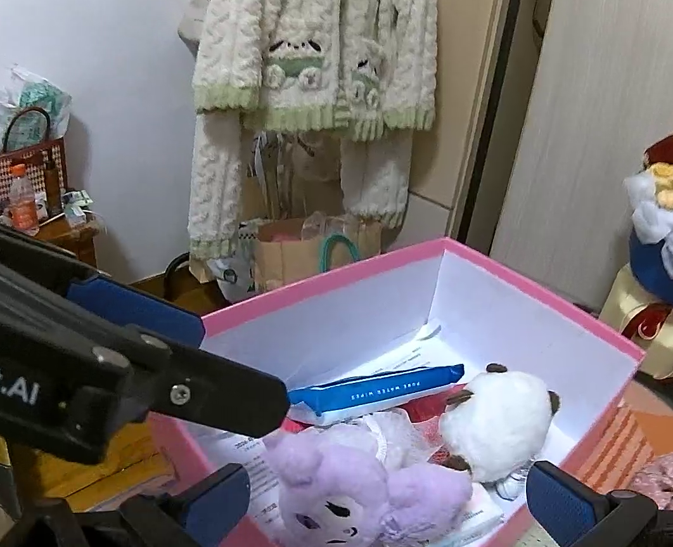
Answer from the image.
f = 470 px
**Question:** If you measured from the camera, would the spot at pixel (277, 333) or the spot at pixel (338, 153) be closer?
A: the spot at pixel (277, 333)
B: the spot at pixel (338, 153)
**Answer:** A

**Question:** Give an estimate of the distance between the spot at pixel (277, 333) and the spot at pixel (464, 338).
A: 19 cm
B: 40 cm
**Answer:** A

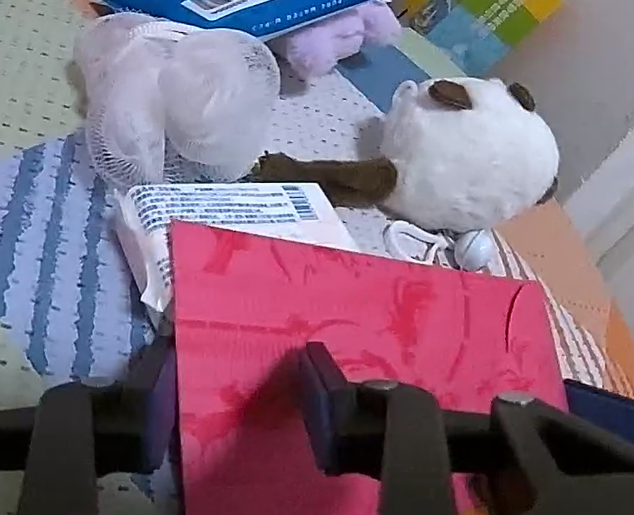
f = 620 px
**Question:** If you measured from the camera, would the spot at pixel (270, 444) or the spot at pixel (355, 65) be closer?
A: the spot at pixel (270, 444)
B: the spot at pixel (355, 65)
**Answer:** A

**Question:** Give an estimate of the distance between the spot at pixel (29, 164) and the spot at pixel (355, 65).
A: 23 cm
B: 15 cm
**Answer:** A

